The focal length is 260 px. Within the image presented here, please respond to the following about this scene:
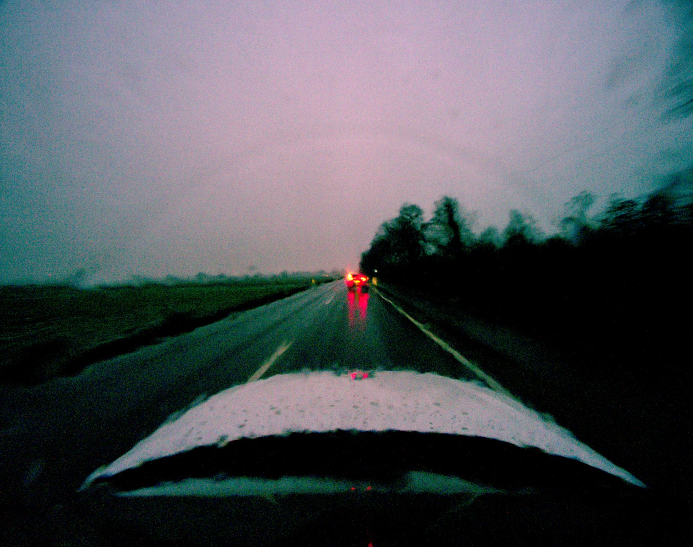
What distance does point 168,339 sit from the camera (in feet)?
24.3

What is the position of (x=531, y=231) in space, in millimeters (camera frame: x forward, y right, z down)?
(43361, 30203, -6636)

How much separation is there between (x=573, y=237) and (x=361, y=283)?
15.5 meters

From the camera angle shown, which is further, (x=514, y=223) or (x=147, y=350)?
(x=514, y=223)

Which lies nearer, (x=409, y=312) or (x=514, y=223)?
(x=409, y=312)

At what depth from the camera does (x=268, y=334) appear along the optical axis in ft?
22.6

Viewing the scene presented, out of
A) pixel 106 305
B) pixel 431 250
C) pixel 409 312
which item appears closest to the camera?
pixel 409 312

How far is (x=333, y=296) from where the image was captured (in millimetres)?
17530

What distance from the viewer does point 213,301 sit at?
30.9m

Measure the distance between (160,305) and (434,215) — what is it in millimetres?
30827

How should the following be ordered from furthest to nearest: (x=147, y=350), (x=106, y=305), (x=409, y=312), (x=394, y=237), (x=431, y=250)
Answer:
1. (x=394, y=237)
2. (x=106, y=305)
3. (x=431, y=250)
4. (x=409, y=312)
5. (x=147, y=350)

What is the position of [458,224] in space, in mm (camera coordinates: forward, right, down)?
(31551, 12992, -5699)

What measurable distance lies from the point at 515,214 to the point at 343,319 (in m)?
48.3

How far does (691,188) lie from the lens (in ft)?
27.9

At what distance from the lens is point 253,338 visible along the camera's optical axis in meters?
6.59

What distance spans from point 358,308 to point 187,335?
54.0 ft

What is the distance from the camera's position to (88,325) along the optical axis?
15675 mm

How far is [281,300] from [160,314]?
1086 centimetres

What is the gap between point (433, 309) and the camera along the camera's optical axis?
40.7ft

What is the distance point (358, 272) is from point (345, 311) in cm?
1277

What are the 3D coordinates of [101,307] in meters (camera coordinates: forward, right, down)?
(29.07, -27.95, 3.92)

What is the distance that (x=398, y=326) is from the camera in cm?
743

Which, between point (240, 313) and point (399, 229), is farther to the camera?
point (399, 229)
